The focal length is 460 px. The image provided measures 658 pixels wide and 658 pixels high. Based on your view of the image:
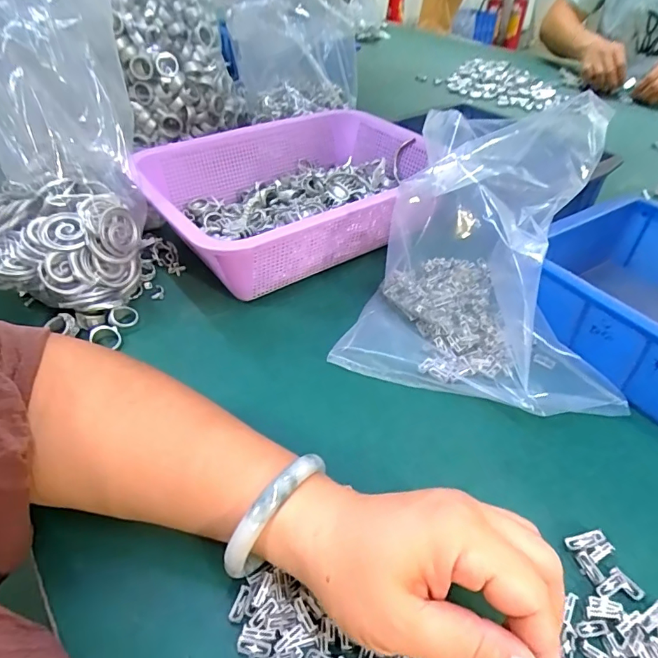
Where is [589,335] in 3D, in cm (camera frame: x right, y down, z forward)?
(19.6, 0.5, 34.5)

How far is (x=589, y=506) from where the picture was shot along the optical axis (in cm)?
28.2

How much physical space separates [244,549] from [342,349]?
0.593 ft

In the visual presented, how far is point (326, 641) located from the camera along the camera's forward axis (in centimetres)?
22.2

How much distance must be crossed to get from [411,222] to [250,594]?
318 millimetres

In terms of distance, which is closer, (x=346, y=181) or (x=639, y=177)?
(x=346, y=181)

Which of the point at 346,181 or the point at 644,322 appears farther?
the point at 346,181

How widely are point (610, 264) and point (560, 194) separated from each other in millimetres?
189

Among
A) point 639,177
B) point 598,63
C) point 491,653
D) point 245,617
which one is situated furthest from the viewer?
point 598,63

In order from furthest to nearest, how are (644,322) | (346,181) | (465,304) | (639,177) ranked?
(639,177) > (346,181) > (465,304) > (644,322)

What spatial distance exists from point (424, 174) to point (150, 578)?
0.298m

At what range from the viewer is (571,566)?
0.254 meters

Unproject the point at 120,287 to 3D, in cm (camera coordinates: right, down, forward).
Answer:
(-17.7, -3.5, 39.3)

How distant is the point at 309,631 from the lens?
0.224 m

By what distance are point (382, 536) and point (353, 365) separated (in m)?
0.181

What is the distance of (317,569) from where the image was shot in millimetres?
191

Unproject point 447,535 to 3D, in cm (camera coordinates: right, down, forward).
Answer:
(4.6, 7.9, 17.8)

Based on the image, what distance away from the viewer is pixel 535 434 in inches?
12.46

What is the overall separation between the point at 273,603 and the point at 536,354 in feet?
0.874

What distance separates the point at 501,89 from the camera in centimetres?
88.1

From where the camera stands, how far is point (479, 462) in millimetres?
303

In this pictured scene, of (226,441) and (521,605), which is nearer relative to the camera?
(521,605)

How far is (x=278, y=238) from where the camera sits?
1.187 ft
